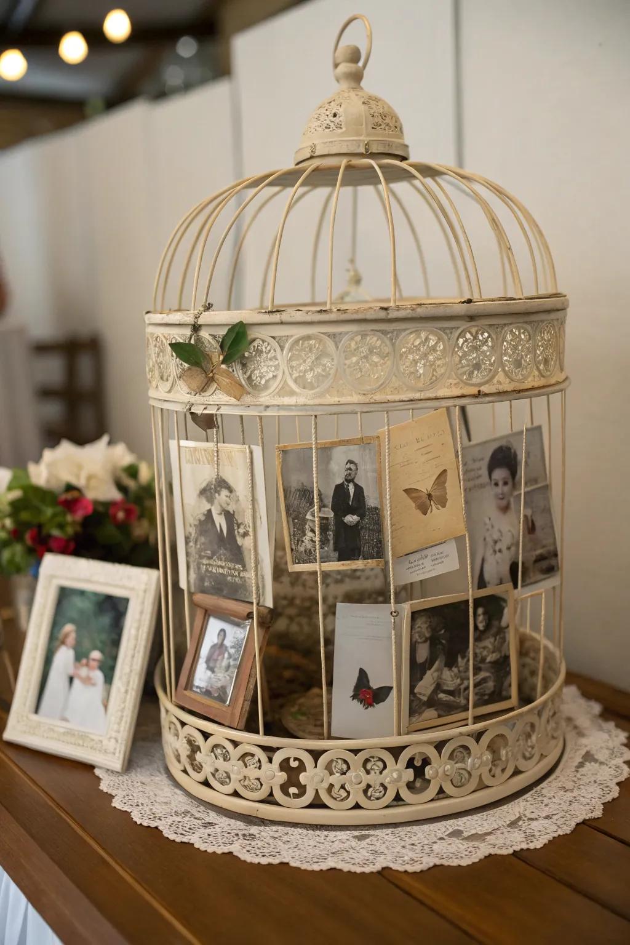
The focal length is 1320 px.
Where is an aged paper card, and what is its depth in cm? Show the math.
Location: (423, 484)
Edge pixels: (423, 546), (427, 414)
Apparent size = sqrt((427 - 423)**2 + (546 - 414)**2) = 132 px
True size ~ 9.8 cm
Distance from the camera = focal length * true size / apparent size = 1320 * 9.8 / 132 = 98.0 cm
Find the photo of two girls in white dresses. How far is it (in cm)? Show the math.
Location: (82, 657)
Edge pixels: (71, 726), (93, 592)
Apparent size = sqrt((93 - 71)**2 + (726 - 592)**2) = 136 px
True size ~ 11.9 cm
Distance from the camera = focal length * true size / apparent size = 1320 * 11.9 / 136 = 115.5 cm
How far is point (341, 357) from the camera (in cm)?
94.8
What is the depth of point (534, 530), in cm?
105.6
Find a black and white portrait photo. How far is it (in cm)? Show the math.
Location: (220, 521)
Edge pixels: (205, 443), (233, 598)
Apparent size = sqrt((233 - 205)**2 + (598 - 443)**2) = 158 px
True size ~ 12.1 cm
Distance from the camera = focal length * true size / apparent size = 1320 * 12.1 / 158 = 101.1 cm
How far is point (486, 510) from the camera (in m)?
1.029
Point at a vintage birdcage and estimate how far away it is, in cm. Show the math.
Location: (355, 397)
Edge pixels: (355, 17), (366, 822)
Apparent size = sqrt((366 - 355)**2 + (822 - 17)**2) = 805 px
True size ~ 62.9 cm
Distance from the camera = focal length * true size / apparent size = 1320 * 62.9 / 805 = 103.1 cm
